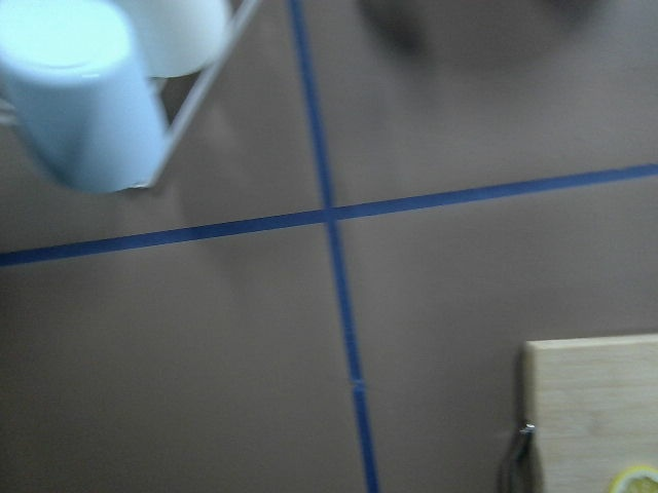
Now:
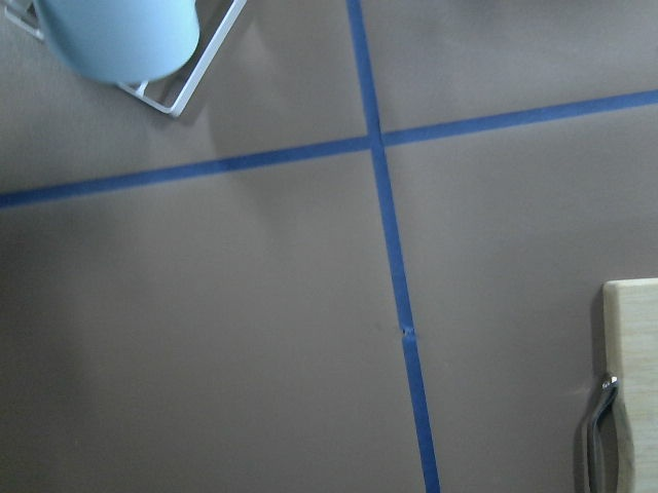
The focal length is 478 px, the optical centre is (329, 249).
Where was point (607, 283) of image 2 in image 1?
[526, 344]
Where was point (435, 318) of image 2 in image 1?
[378, 372]
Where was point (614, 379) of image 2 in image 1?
[530, 426]
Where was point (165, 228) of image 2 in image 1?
[136, 290]
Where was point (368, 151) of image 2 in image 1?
[322, 223]
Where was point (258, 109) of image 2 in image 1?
[223, 184]
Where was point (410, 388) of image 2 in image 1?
[356, 433]
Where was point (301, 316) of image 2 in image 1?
[260, 370]
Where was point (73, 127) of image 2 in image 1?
[51, 197]
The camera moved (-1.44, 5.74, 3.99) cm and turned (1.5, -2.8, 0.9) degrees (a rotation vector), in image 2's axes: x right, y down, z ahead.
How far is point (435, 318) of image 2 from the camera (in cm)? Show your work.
Same point in image 1: (378, 372)
Lens distortion: small
Without the rotation = (378, 372) rotated by (-1.5, 2.8, -0.9) degrees = (404, 385)
Disparity in y = 385 - 318 = 67 px
Pixels from centre = 385 - 249 = 136 px
Depth = (focal length * move down - pixels from centre * move ahead) / disparity = (478 * 5.74 - 136 * 3.99) / 67 = (2743.72 - 542.64) / 67 = 2201.08 / 67 = 32.9 cm
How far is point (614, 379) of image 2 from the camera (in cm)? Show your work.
Same point in image 1: (530, 426)
Lens distortion: small
Without the rotation = (530, 426) rotated by (-1.5, 2.8, -0.9) degrees = (563, 441)
Disparity in y = 441 - 379 = 62 px
Pixels from centre = 441 - 249 = 192 px
Depth = (focal length * move down - pixels from centre * move ahead) / disparity = (478 * 5.74 - 192 * 3.99) / 62 = (2743.72 - 766.08) / 62 = 1977.64 / 62 = 31.9 cm
